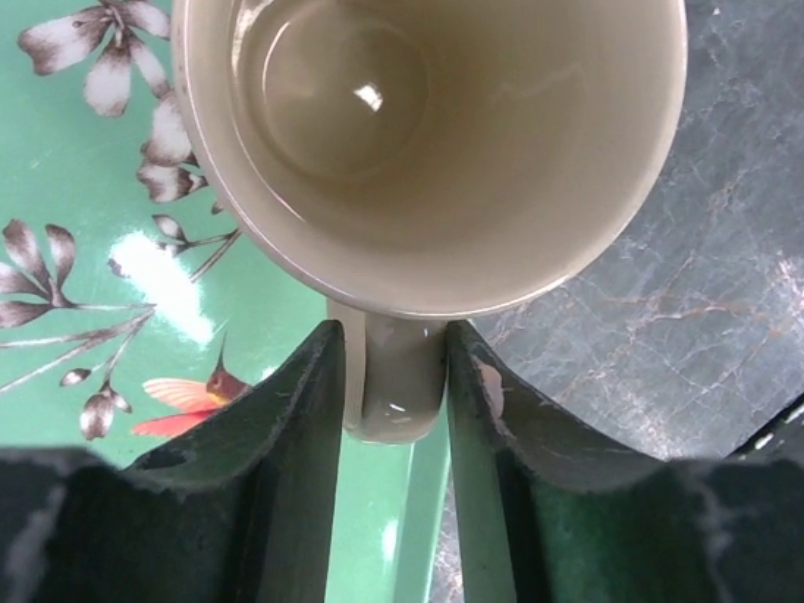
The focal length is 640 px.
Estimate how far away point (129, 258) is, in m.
0.24
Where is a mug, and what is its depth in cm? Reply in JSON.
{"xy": [430, 91], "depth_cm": 16.1}
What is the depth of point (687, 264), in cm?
29.6
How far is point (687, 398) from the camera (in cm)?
31.2
